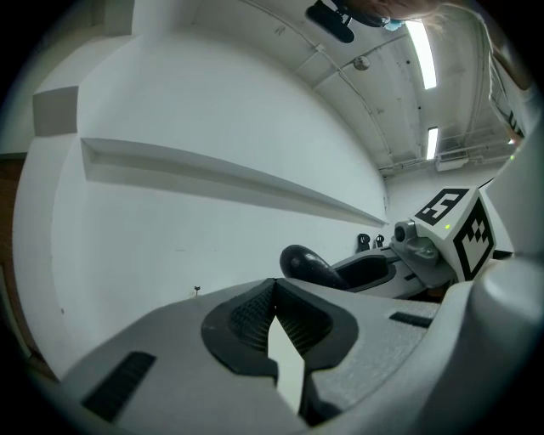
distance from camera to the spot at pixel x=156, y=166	20 in
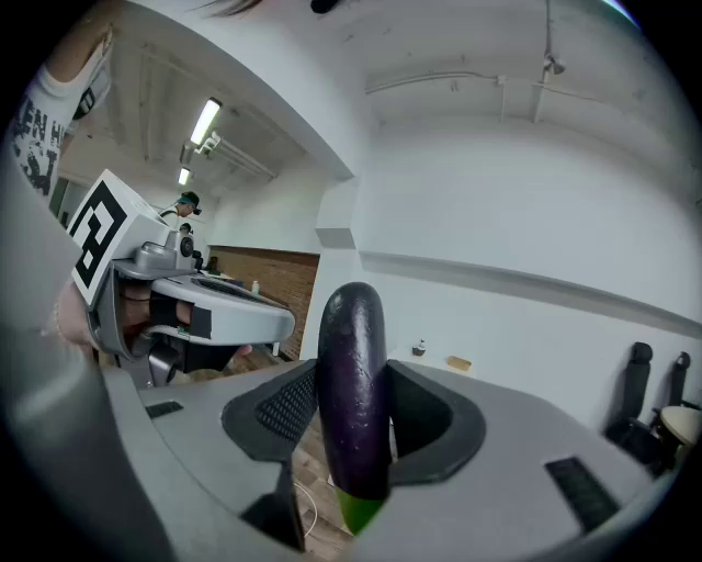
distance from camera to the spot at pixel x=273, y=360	79 in
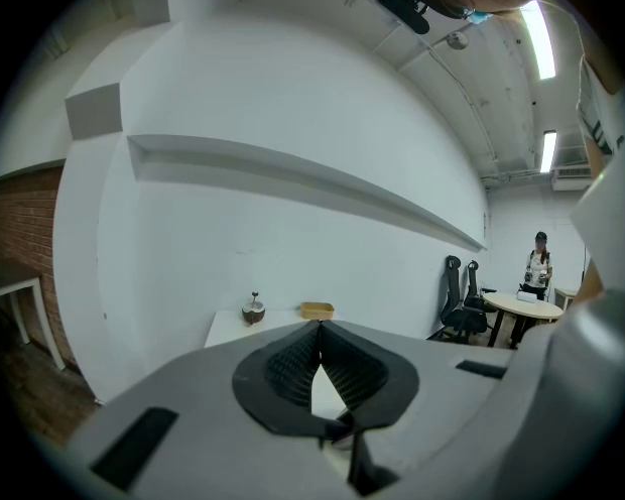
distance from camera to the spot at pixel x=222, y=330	20 in
